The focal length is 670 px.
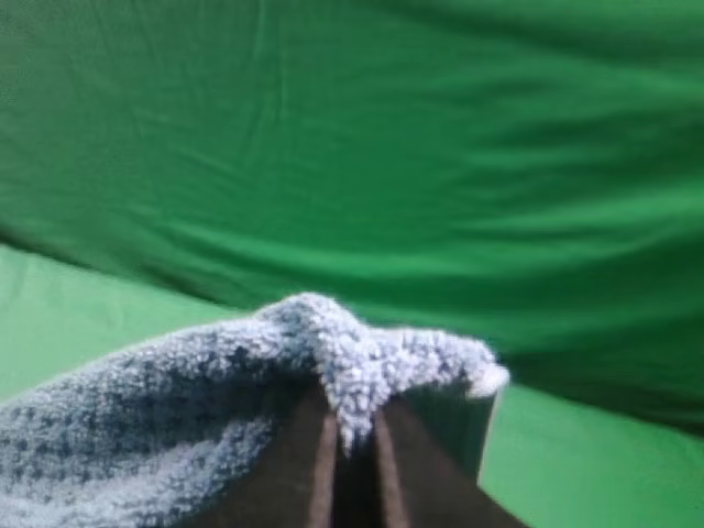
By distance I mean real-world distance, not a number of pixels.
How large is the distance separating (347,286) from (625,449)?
0.994 feet

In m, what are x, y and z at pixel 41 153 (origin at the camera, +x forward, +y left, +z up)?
(0.551, 0.244, 0.105)

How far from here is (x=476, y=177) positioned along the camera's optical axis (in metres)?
0.448

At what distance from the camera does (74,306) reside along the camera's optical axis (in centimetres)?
68.1

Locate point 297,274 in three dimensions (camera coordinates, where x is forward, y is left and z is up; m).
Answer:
(0.581, 0.037, 0.007)

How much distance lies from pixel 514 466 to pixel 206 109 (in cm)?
40.2

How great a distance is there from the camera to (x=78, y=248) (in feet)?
2.093

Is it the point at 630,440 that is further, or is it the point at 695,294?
the point at 630,440

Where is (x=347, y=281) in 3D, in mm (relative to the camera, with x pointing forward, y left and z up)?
(570, -6, 1)

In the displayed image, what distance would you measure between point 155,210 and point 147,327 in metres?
0.150

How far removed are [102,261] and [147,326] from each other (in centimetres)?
7.6

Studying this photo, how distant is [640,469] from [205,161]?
46.9 cm

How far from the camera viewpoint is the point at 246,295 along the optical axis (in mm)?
629

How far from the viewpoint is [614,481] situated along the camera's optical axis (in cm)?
60.0

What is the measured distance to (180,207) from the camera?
55.0 cm

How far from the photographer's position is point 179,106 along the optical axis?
0.477 metres

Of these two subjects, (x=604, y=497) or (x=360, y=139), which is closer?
(x=360, y=139)

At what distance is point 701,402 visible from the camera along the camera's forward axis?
564 millimetres

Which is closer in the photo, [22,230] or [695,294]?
[695,294]

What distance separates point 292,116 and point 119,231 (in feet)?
0.747

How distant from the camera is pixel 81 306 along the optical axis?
0.682 metres
